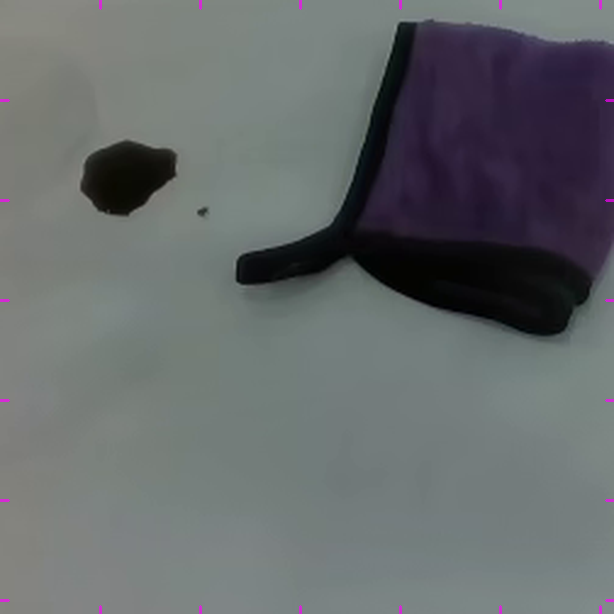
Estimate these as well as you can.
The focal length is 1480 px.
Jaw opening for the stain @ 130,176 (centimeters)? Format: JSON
{"result_cm": 3.6}
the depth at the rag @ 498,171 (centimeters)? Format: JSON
{"result_cm": 57.9}
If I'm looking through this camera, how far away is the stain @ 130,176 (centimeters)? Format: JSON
{"result_cm": 61.2}
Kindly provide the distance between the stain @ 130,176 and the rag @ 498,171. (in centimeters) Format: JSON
{"result_cm": 15.5}
